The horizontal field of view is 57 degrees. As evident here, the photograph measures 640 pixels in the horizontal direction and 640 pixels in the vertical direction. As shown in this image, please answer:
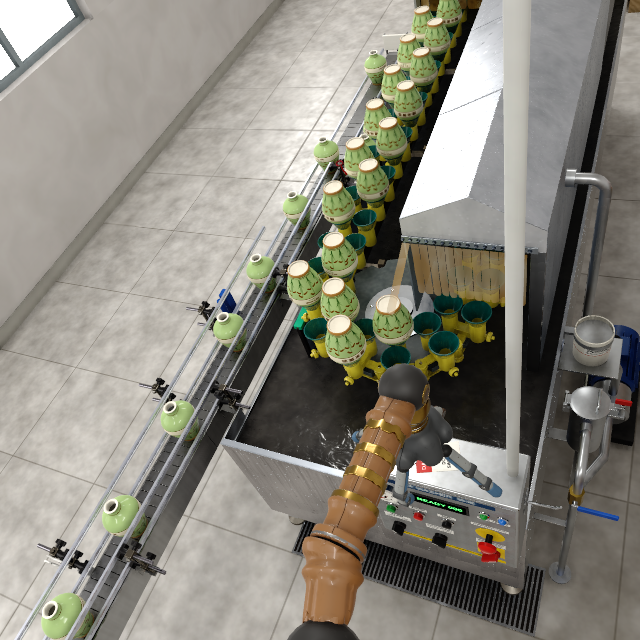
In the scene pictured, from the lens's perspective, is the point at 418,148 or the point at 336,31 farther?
the point at 336,31

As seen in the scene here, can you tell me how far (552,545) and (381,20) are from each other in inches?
190.79

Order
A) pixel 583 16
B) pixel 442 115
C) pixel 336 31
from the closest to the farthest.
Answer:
1. pixel 442 115
2. pixel 583 16
3. pixel 336 31

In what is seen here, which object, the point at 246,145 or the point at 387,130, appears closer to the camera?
the point at 387,130

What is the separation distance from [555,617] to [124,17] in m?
4.624

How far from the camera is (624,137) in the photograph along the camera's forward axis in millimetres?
3701

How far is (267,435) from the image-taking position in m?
2.131

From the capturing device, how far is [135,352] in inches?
139.60

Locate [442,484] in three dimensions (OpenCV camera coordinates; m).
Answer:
(0.267, 0.359, 1.294)

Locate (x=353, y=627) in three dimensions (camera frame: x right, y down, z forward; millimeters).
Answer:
(131, 1199, 2313)

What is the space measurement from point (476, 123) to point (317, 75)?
146.35 inches

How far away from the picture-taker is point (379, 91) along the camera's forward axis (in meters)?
3.303

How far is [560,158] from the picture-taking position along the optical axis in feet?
5.534

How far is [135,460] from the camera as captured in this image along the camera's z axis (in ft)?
10.023

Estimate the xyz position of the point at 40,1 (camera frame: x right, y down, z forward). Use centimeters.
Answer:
(-183.7, -209.3, 389.8)

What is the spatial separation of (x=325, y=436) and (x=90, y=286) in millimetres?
2611

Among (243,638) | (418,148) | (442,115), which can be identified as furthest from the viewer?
(418,148)

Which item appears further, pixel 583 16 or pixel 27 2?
pixel 27 2

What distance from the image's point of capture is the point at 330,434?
207.1 centimetres

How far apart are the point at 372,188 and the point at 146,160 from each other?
10.357 feet

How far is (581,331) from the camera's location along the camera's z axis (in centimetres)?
188.7

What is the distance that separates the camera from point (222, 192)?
4.370m

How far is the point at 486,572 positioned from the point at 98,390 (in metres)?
2.343
